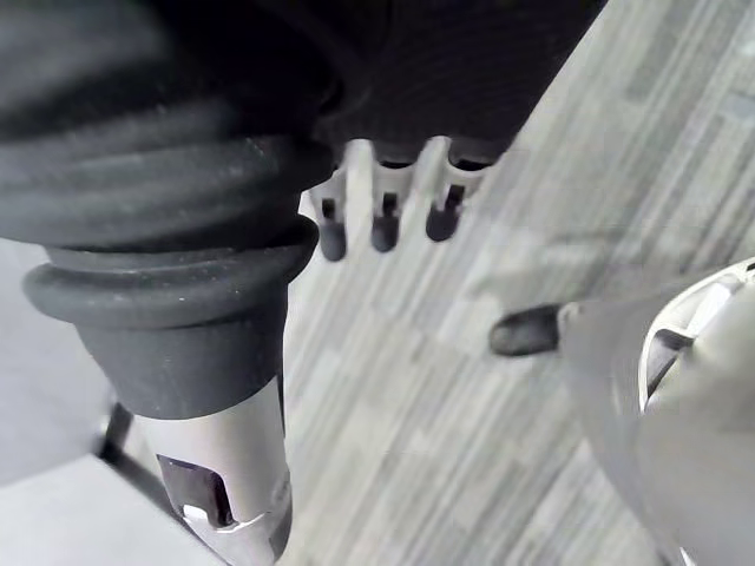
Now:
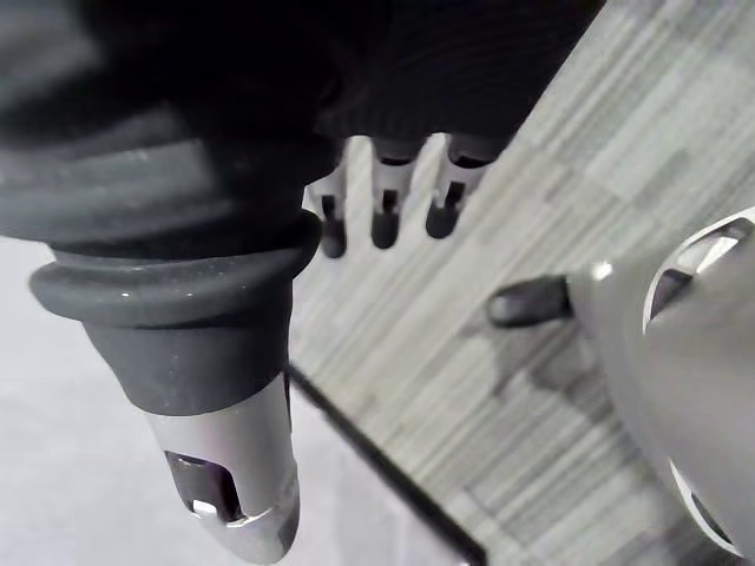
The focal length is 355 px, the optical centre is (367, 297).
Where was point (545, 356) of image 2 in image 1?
[446, 502]
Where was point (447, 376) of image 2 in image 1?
[370, 530]
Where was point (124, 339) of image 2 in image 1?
on the gripper
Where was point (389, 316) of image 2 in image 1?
[308, 480]
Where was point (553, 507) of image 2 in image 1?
out of view
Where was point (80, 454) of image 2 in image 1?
out of view
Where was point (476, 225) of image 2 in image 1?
[361, 390]
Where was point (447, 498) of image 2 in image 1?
out of view
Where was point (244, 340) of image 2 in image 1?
on the gripper
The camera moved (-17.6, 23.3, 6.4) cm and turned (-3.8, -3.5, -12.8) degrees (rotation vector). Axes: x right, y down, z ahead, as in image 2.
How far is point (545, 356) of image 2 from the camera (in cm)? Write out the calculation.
Same point in image 1: (446, 502)
Lens distortion: small
Without the rotation = (446, 502) rotated by (3.8, 3.5, 12.8) degrees = (422, 488)
Shift in y = 488 − 356 = 132 px
Pixels from centre = 488 − 297 = 191 px
Depth = (focal length × move down − pixels from centre × move ahead) ÷ shift = (355 × 23.3 − 191 × 6.4) ÷ 132 = (8271.5 − 1222.4) ÷ 132 = 7049.1 ÷ 132 = 53.4 cm
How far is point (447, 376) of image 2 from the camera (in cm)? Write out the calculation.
Same point in image 1: (370, 530)
Lens distortion: small
Without the rotation = (370, 530) rotated by (3.8, 3.5, 12.8) degrees = (344, 495)
Shift in y = 495 − 376 = 119 px
Pixels from centre = 495 − 297 = 198 px
Depth = (focal length × move down − pixels from centre × move ahead) ÷ shift = (355 × 23.3 − 198 × 6.4) ÷ 119 = (8271.5 − 1267.2) ÷ 119 = 7004.3 ÷ 119 = 58.9 cm
